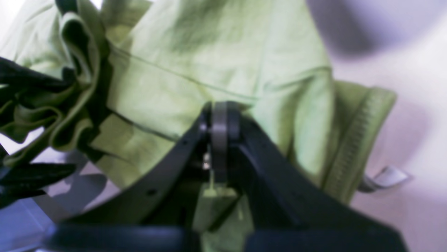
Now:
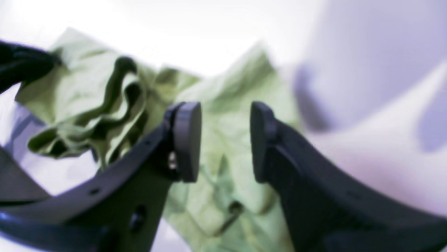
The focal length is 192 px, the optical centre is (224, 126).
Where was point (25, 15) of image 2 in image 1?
out of view
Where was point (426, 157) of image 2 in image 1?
out of view
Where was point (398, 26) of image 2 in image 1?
out of view
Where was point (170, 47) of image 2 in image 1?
out of view
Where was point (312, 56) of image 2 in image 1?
out of view
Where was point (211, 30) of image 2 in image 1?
out of view
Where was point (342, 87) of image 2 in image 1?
out of view
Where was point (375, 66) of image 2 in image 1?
out of view
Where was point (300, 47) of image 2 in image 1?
out of view
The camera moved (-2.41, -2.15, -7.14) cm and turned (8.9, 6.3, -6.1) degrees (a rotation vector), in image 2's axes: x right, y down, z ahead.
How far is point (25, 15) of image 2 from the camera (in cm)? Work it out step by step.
In image 1: out of view, so can't triangulate
Depth ≈ 33.7 cm
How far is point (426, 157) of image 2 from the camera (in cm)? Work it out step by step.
In image 1: out of view, so can't triangulate
Depth ≈ 15.6 cm
